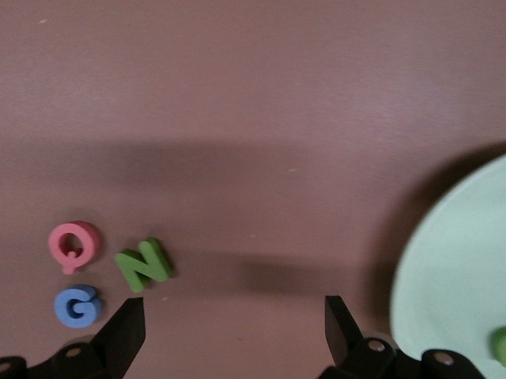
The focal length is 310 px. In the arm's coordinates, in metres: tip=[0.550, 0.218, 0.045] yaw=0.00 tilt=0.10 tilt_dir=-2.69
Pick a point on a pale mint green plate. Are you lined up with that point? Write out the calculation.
Pale mint green plate: pixel (448, 292)
Where the gripper would land: (244, 264)
Error right in the picture ≈ 0.136 m
Error up in the picture ≈ -0.016 m
Picture right, in the arm's axes = (cos(yaw), sin(yaw)) = (cos(0.00), sin(0.00)) = (1.000, 0.000)
Picture up, in the arm's axes = (-sin(yaw), cos(yaw)) = (0.000, 1.000)
Move = error right × picture right + error up × picture up = 0.136 × (1.000, 0.000) + (-0.016) × (0.000, 1.000) = (0.136, -0.016) m
New position = tip + move = (0.550, 0.218) + (0.136, -0.016) = (0.686, 0.202) m
Distance to move = √(0.136² + (-0.016)²) = 0.137 m
Lined up (within 0.02 m)? 0.137 ≥ 0.02, so no
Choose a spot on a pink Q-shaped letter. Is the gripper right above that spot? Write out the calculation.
Pink Q-shaped letter: pixel (69, 258)
Where the gripper would land: (244, 264)
Error right in the picture ≈ -0.124 m
Error up in the picture ≈ 0.005 m
Picture right, in the arm's axes = (cos(yaw), sin(yaw)) = (cos(0.00), sin(0.00)) = (1.000, 0.000)
Picture up, in the arm's axes = (-sin(yaw), cos(yaw)) = (0.000, 1.000)
Move = error right × picture right + error up × picture up = -0.124 × (1.000, 0.000) + 0.005 × (0.000, 1.000) = (-0.124, 0.005) m
New position = tip + move = (0.550, 0.218) + (-0.124, 0.005) = (0.426, 0.223) m
Distance to move = √((-0.124)² + 0.005²) = 0.124 m
Lined up (within 0.02 m)? 0.124 ≥ 0.02, so no
